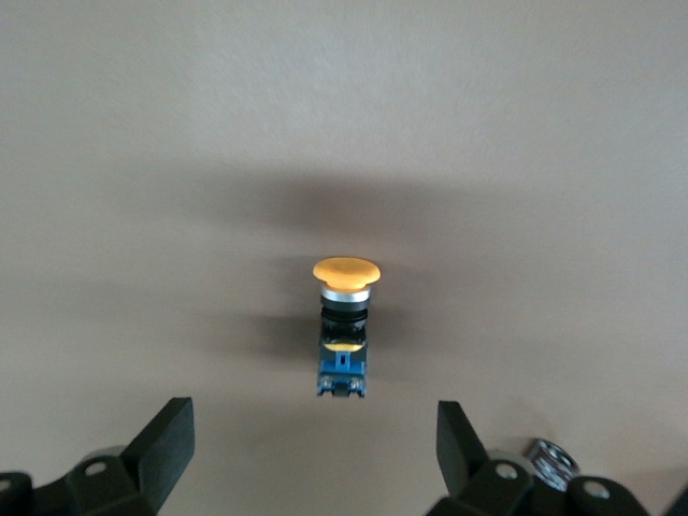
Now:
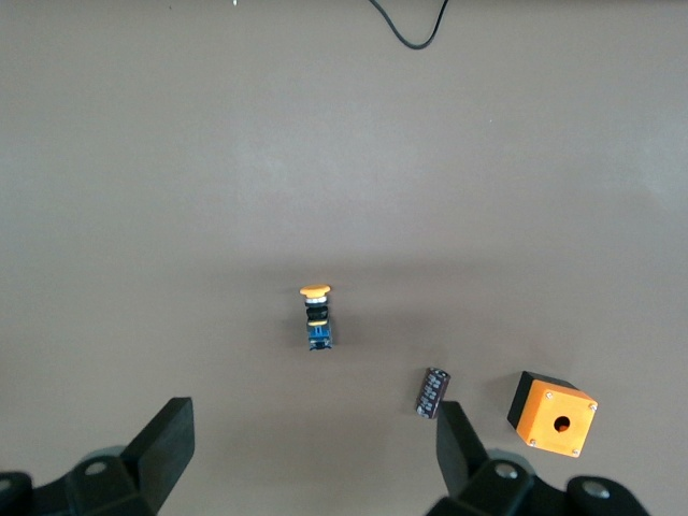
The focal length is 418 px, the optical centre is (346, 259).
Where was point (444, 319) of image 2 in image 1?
[585, 360]
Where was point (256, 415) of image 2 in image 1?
[200, 476]
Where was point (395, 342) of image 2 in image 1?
[481, 388]
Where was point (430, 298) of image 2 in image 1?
[571, 318]
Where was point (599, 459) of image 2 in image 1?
out of view
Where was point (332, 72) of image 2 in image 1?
out of view
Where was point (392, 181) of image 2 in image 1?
[562, 52]
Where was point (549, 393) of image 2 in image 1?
out of view
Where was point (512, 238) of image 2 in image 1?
out of view
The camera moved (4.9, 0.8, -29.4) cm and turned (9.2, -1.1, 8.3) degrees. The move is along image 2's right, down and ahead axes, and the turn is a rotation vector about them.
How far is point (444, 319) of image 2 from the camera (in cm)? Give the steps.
Same point in image 1: (585, 360)
Lens distortion: small
Corrected for the turn = (585, 360) rotated by (-9.2, 1.1, -8.3) degrees = (625, 397)
Disparity in x = 625 - 444 = 181 px
Pixels from centre = 625 - 346 = 279 px
Depth = (focal length * move right - pixels from centre * move ahead) / disparity = (418 * 4.9 - 279 * (-29.4)) / 181 = (2048.2 - (-8202.6)) / 181 = 10250.8 / 181 = 56.6 cm
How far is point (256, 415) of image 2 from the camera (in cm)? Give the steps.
Same point in image 1: (200, 476)
Lens distortion: small
Corrected for the turn = (200, 476) rotated by (-9.2, 1.1, -8.3) degrees = (235, 589)
Disparity in y = 589 - 415 = 174 px
Pixels from centre = 589 - 259 = 330 px
Depth = (focal length * move down - pixels from centre * move ahead) / disparity = (418 * 0.8 - 330 * (-29.4)) / 174 = (334.4 - (-9702)) / 174 = 10036.4 / 174 = 57.7 cm
